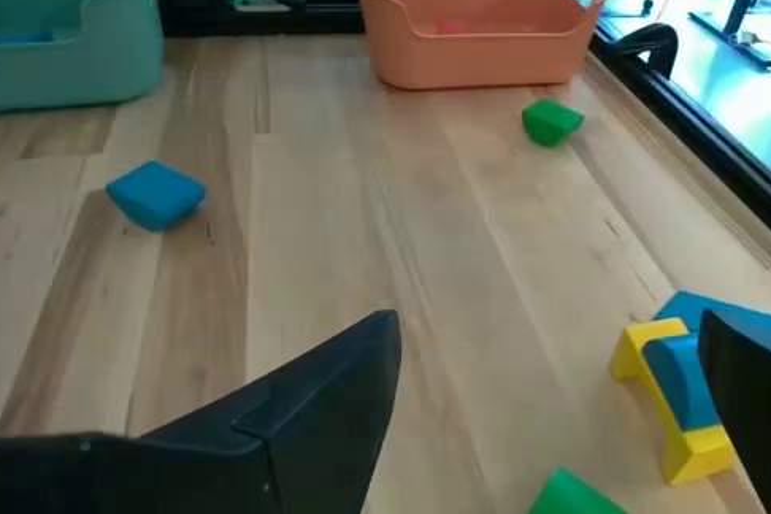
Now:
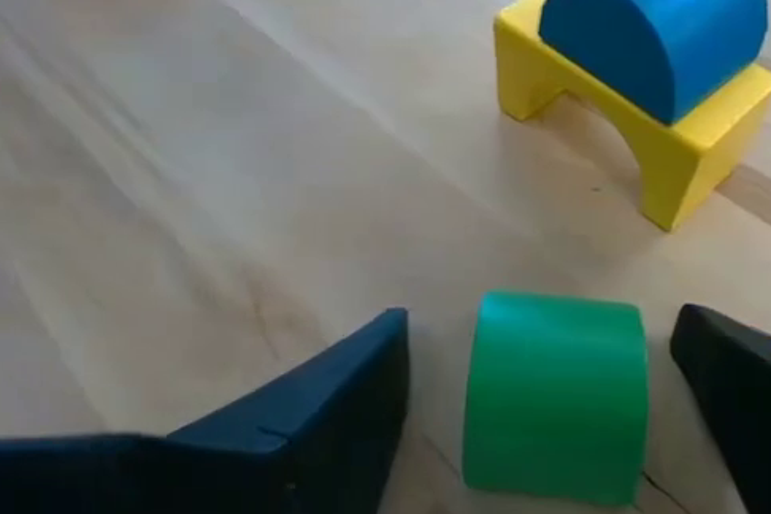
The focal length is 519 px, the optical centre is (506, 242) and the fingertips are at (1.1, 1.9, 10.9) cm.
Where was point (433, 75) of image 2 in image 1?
[583, 330]
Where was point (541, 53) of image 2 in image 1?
[639, 360]
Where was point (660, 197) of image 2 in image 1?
[670, 465]
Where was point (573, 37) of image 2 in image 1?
[654, 363]
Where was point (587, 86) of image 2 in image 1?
[653, 389]
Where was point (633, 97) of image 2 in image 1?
[672, 407]
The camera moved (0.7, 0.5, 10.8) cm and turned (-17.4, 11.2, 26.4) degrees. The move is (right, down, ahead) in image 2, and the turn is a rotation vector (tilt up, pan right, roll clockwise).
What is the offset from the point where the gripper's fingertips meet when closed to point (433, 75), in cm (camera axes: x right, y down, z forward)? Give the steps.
Same point in image 1: (583, 330)
Lens distortion: small
Without the rotation = (583, 330) rotated by (17.4, -11.2, -26.4) degrees = (479, 156)
Disparity in y = 156 - 75 = 81 px
Pixels from centre = 156 - 242 = -86 px
Depth = (focal length * move down - pixels from centre * move ahead) / disparity = (519 * 0.5 - (-86) * 10.8) / 81 = (259.5 - (-928.8)) / 81 = 1188.3 / 81 = 14.7 cm
Right of the camera = (x - centre x) * depth / focal length = (433 - 506) * 14.7 / 519 = -2.1 cm
Down from the camera = (y - centre y) * depth / focal length = (75 - 242) * 14.7 / 519 = -4.7 cm
Offset = (right, down, depth) - fingertips = (-2.1, -4.7, 14.7) - (1.1, 1.9, 10.9) = (-3.2, -6.6, 3.8) cm
Between the fingers? no
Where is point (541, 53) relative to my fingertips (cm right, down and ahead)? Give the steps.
Same point in image 1: (639, 360)
Lens distortion: small
Without the rotation = (639, 360) rotated by (17.4, -11.2, -26.4) degrees = (538, 158)
Disparity in y = 158 - 53 = 105 px
Pixels from centre = 158 - 242 = -84 px
Depth = (focal length * move down - pixels from centre * move ahead) / disparity = (519 * 0.5 - (-84) * 10.8) / 105 = (259.5 - (-907.2)) / 105 = 1166.7 / 105 = 11.1 cm
Right of the camera = (x - centre x) * depth / focal length = (541 - 506) * 11.1 / 519 = 0.7 cm
Down from the camera = (y - centre y) * depth / focal length = (53 - 242) * 11.1 / 519 = -4.0 cm
Offset = (right, down, depth) - fingertips = (0.7, -4.0, 11.1) - (1.1, 1.9, 10.9) = (-0.4, -5.9, 0.2) cm
Between the fingers? no
